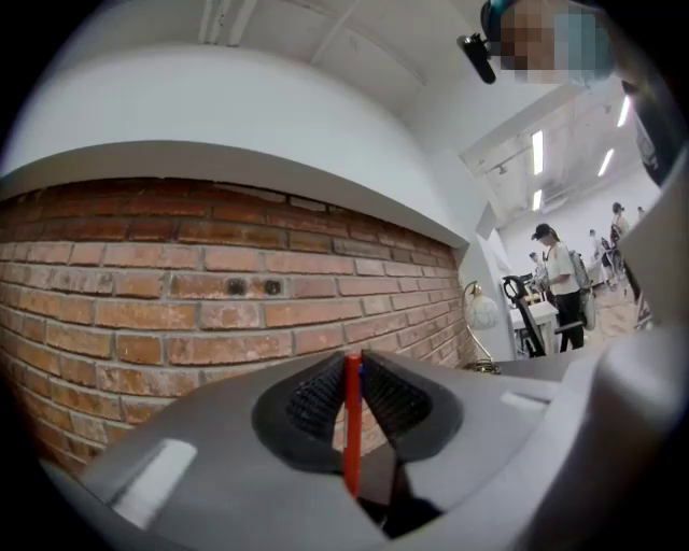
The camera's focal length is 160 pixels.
Q: Does the point at <355, 325> or the point at <426, 366> sit farther from the camera?
A: the point at <355, 325>
Q: Find the distance between the point at <399, 185> and the camera. I need it in meters.
A: roughly 0.507 m
Q: The point at <399, 185> from the point at <424, 131>, distance? I need it in meters.
A: roughly 1.310 m
Q: The point at <434, 309> — depth? I need it in meters.
A: roughly 0.621 m
Q: Q: distance between the point at <363, 145> and the point at <325, 300>? I need it in meters.
A: roughly 0.536 m
Q: If I'm looking through this camera, how far away is the point at <424, 131>? I need it in meters.
A: roughly 1.129 m
